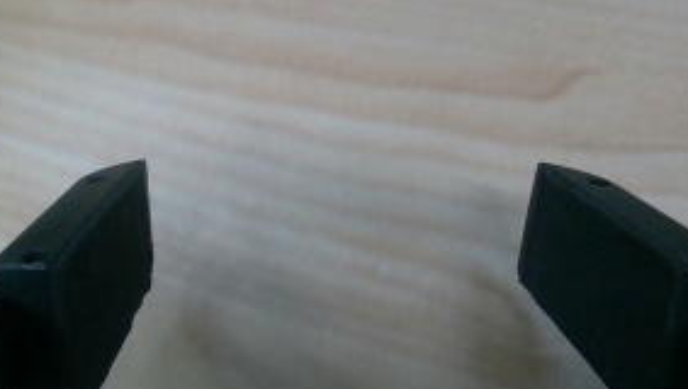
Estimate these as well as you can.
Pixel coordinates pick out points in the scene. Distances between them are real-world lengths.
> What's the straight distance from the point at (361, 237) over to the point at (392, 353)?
Approximately 26 mm.
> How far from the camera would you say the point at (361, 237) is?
Approximately 119 mm.
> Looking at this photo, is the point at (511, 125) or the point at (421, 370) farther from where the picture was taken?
The point at (511, 125).
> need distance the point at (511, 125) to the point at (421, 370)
Approximately 65 mm.
